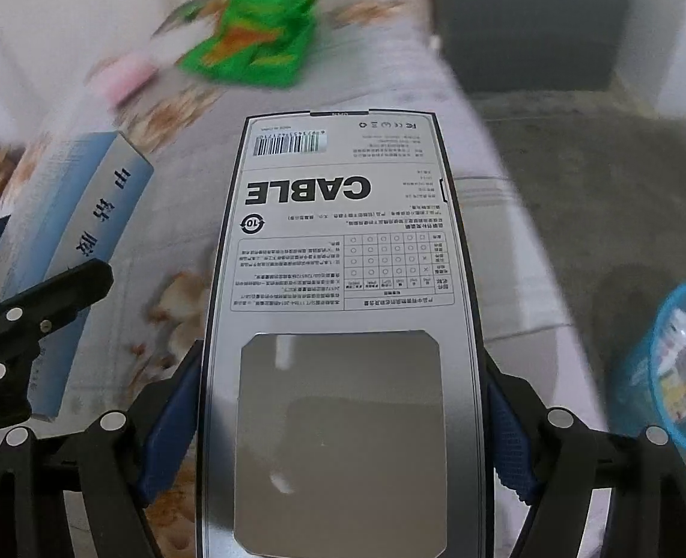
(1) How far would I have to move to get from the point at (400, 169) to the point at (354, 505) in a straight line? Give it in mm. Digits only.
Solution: 103
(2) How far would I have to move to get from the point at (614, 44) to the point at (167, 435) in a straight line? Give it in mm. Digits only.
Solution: 1132
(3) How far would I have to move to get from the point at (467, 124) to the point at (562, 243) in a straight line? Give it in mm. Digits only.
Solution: 506
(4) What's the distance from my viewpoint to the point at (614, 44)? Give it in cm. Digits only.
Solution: 62
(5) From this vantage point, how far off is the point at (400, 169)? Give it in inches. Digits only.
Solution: 5
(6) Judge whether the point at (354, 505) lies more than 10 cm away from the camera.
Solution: no
